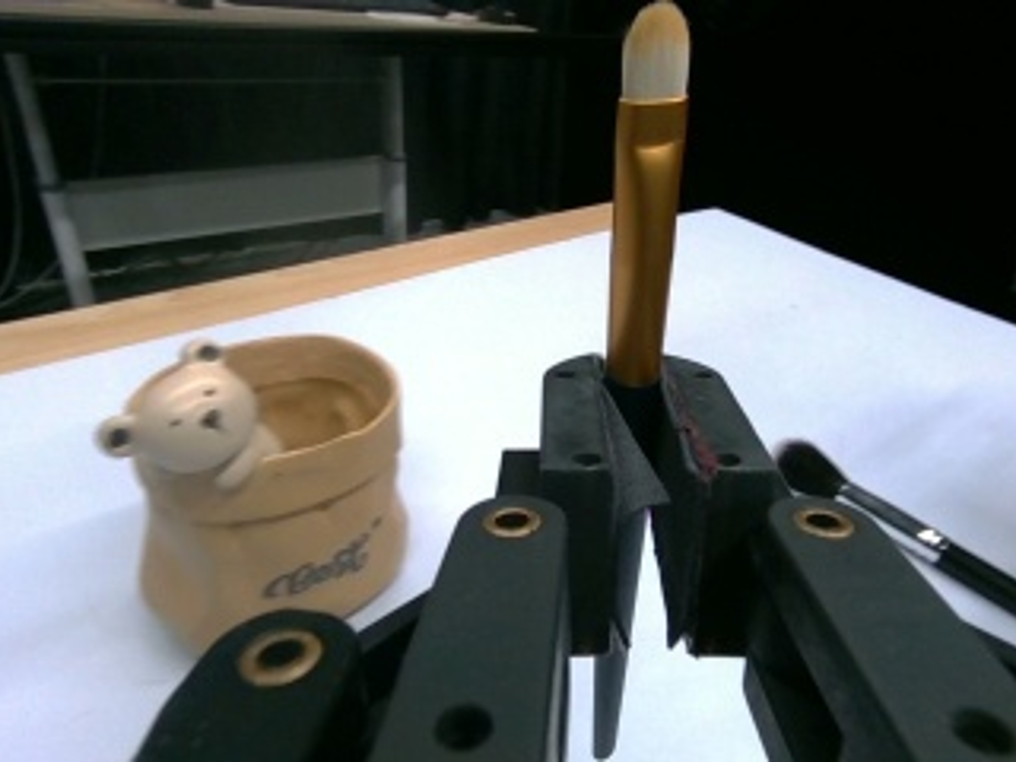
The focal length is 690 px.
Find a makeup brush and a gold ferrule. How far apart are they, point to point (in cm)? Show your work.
Makeup brush: pixel (814, 474), depth ≈ 30.8 cm
Gold ferrule: pixel (649, 122), depth ≈ 8.8 cm
Gap across the image ≈ 12.7 cm
Depth gap = 30.8 - 8.8 = 22.0 cm
Distance = sqrt(gap across the image^2 + depth gap^2) = sqrt(12.7^2 + 22.0^2) = 25.4 cm
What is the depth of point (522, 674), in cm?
5.2
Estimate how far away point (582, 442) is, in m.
0.08
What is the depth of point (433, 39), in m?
1.18
